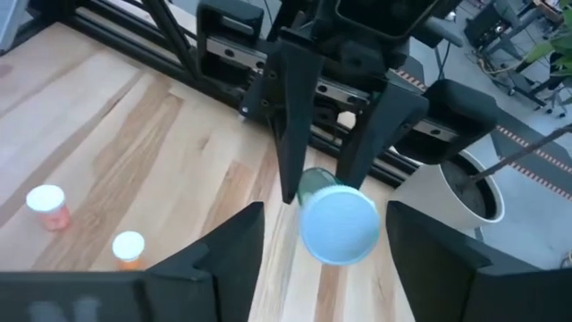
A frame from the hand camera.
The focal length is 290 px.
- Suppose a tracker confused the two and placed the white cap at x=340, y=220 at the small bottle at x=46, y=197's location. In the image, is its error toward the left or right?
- Left.
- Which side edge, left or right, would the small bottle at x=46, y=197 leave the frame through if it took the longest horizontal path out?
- Right.
